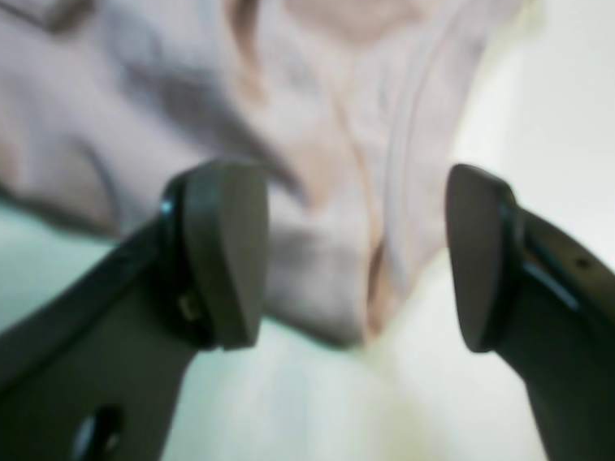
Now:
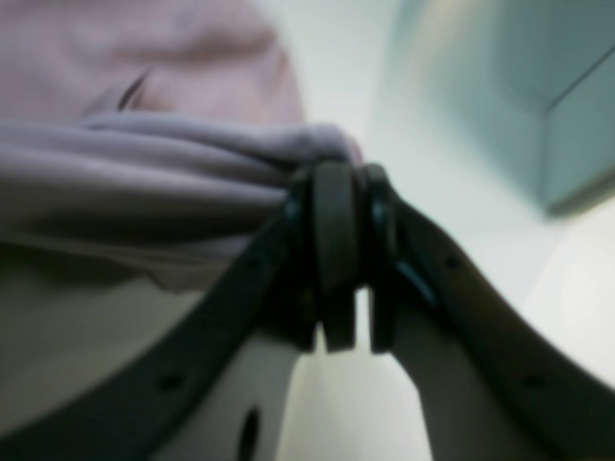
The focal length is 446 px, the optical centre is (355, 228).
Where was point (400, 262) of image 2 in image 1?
on the gripper
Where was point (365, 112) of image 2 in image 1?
out of view
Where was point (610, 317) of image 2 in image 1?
out of view
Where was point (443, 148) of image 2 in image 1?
out of view
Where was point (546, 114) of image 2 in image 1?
out of view
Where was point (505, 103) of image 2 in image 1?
out of view
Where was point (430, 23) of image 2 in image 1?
out of view
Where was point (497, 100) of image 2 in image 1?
out of view
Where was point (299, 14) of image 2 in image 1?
out of view
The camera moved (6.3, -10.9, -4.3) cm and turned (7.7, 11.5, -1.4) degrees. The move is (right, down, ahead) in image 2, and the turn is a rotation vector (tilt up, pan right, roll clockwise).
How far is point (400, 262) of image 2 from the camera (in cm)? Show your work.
Match in image 1: it moves with the camera, so can't triangulate
Depth ~ 8.8 cm
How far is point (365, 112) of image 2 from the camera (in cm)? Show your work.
Match in image 1: out of view, so can't triangulate
Depth ~ 34.4 cm
